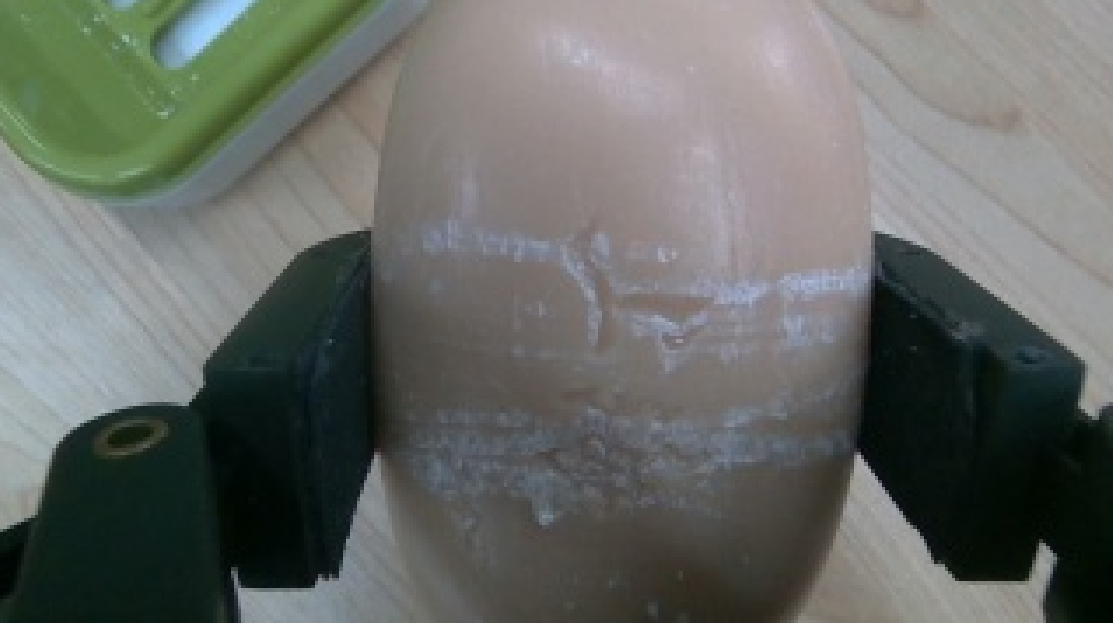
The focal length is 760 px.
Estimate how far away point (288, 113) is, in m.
0.153
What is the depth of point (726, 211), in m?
0.075
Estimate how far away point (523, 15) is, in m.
0.078
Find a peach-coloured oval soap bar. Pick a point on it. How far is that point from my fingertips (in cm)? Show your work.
Where the fingertips would meet: pixel (625, 306), depth ≈ 11.2 cm
Peach-coloured oval soap bar: pixel (621, 264), depth ≈ 7.4 cm
Forward = object depth - fingertip depth = 7.4 - 11.2 = -3.8 cm
Right of the fingertips ≈ -0.3 cm
Down from the fingertips ≈ -0.6 cm
Distance = sqrt(forward^2 + right^2 + down^2) = sqrt((-3.8)^2 + (-0.3)^2 + (-0.6)^2) = 3.9 cm
